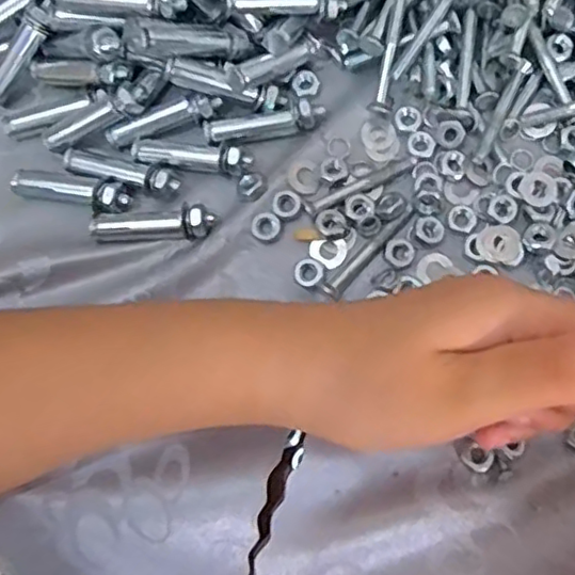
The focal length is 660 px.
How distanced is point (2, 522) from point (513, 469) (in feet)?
0.700

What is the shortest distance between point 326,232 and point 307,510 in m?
0.116

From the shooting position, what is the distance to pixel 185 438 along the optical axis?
28.8cm

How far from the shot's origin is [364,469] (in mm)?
275

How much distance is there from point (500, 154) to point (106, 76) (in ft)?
0.605

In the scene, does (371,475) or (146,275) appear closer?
(371,475)

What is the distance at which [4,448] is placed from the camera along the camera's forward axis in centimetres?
25.6

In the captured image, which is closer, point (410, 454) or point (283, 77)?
point (410, 454)

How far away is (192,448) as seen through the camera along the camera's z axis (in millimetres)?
285

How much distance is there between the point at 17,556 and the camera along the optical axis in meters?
0.305

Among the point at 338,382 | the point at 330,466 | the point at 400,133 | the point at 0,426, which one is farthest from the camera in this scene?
the point at 400,133

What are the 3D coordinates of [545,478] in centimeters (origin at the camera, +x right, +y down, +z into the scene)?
(10.5, 7.7, 26.2)

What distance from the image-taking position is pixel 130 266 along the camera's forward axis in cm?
31.1

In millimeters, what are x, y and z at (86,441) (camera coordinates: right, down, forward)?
(-69, 54, 252)

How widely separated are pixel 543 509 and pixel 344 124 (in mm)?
189

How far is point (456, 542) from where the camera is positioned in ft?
0.860

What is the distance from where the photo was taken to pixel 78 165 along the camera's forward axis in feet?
1.047

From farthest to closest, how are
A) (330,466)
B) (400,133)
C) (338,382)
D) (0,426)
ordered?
(400,133) > (330,466) > (0,426) > (338,382)

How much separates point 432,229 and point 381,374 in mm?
110

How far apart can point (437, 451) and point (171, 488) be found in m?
0.108

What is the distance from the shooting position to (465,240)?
0.939ft

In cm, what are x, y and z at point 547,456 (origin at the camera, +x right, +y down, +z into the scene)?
(10.7, 6.9, 26.4)

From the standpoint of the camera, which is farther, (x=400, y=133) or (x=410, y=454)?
(x=400, y=133)
